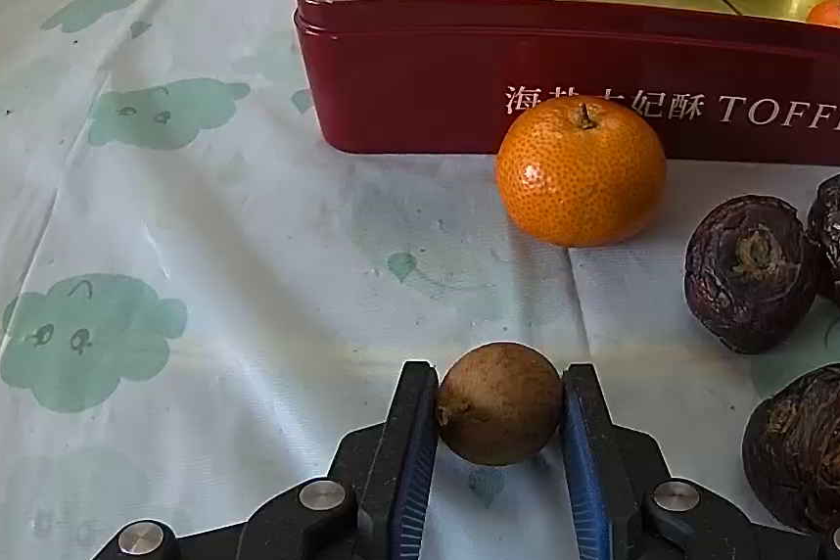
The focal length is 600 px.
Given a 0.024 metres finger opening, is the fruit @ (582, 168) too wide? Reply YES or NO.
YES
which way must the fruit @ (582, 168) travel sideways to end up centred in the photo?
left
